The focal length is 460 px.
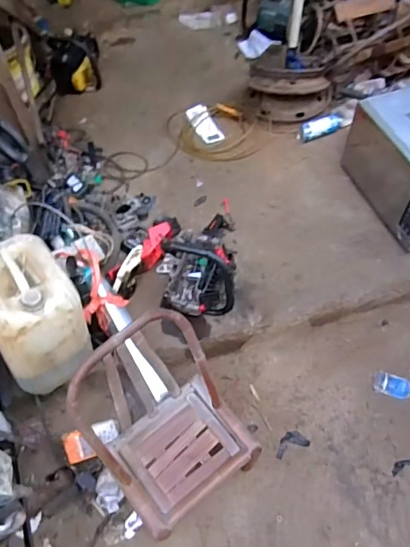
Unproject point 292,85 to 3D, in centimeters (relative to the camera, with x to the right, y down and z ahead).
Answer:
(34.9, -74.7, 197.8)

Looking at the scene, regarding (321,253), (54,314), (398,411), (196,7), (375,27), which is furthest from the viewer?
(196,7)

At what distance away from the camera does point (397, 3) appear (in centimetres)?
199.8

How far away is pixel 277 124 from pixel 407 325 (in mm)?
962

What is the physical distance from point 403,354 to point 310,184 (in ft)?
2.351

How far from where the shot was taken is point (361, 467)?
1.357 metres

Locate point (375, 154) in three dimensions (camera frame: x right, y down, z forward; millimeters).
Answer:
(603, -414, 1738)

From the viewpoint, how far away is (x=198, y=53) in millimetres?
2394

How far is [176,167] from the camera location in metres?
1.912

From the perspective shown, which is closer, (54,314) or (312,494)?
(54,314)

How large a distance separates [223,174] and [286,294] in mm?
579

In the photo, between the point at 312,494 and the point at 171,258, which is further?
the point at 171,258

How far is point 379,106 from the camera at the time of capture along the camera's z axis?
67.36 inches

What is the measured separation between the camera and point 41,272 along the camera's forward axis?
45.64 inches

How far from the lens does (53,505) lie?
1.274m

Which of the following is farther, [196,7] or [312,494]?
[196,7]

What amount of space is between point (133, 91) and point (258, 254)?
1.099m

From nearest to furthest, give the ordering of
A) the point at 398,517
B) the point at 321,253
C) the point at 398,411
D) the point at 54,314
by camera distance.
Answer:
1. the point at 54,314
2. the point at 398,517
3. the point at 398,411
4. the point at 321,253

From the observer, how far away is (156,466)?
1.156 m

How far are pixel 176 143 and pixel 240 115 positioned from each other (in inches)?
11.91

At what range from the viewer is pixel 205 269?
1490 millimetres

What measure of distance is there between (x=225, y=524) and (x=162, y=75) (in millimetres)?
1948

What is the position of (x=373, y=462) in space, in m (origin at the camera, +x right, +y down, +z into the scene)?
(0.503, 0.564, 1.361)
